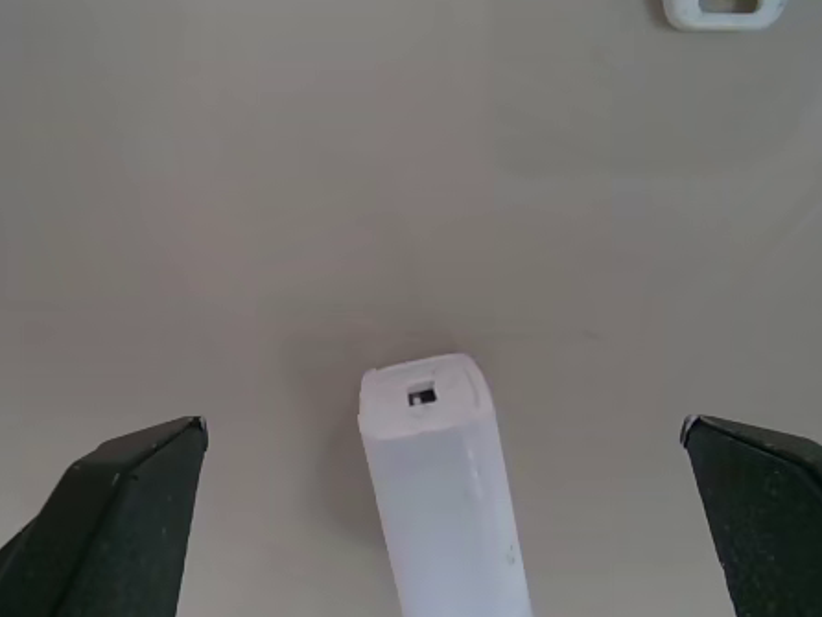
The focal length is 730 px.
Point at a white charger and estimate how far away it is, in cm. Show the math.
Position in the image: (426, 411)
Edge pixels: (384, 535), (512, 506)
Apparent span = √((512 − 384)² + (535 − 506)²) = 131 px
Real span ≈ 2.3 cm
Depth = focal length × real span / apparent span = 730 × 2.3 / 131 = 12.8 cm
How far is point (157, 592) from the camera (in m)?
0.08
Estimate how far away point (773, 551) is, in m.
0.08
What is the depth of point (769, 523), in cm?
8.1
